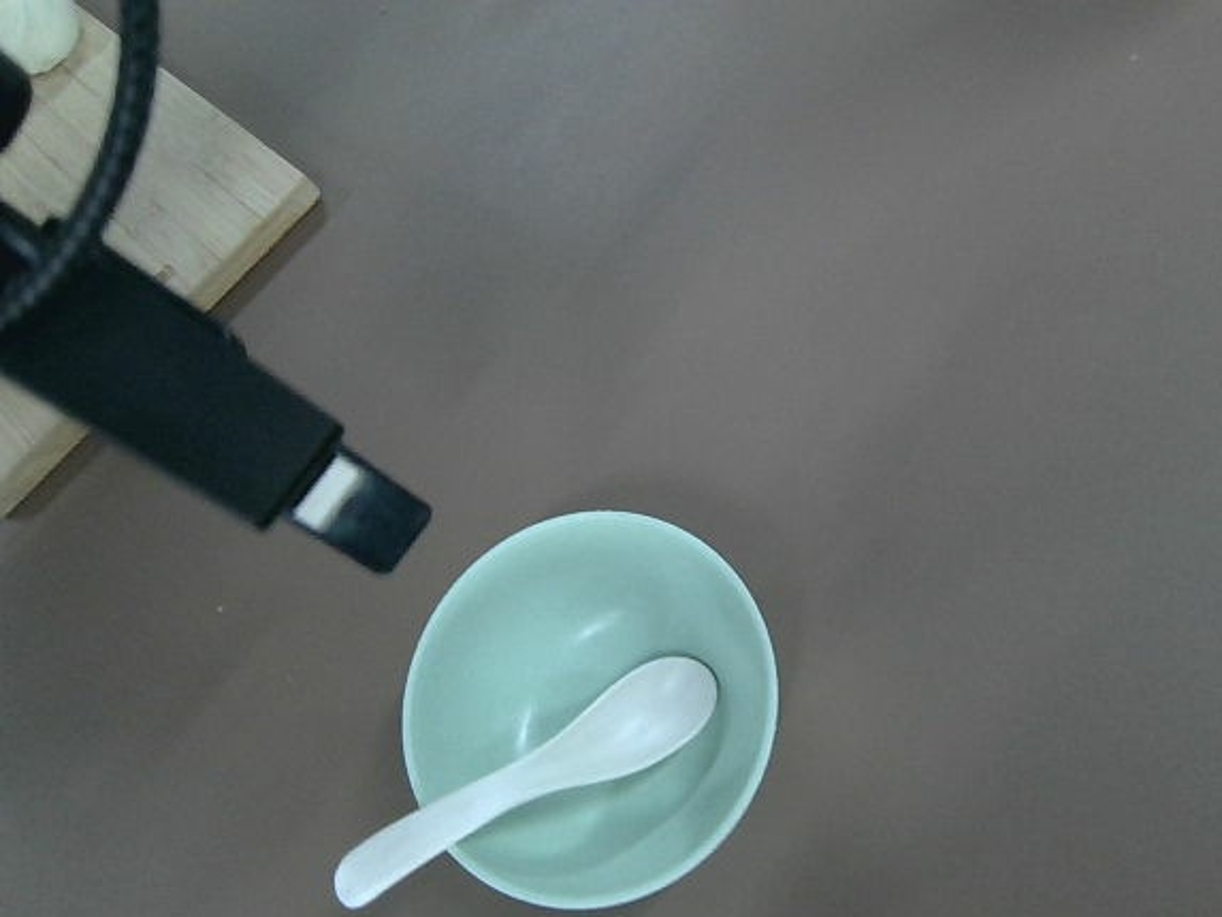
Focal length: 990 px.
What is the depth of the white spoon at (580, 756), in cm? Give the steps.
Physical size ~ 14.7 cm
Endpoints: (346, 906), (711, 674)
Apparent size = sqrt((711 - 346)**2 + (906 - 674)**2) = 432 px
Depth = focal length * physical size / apparent size = 990 * 14.7 / 432 = 33.7 cm
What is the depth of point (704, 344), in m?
0.44
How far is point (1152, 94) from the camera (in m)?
0.43
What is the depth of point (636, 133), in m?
0.50
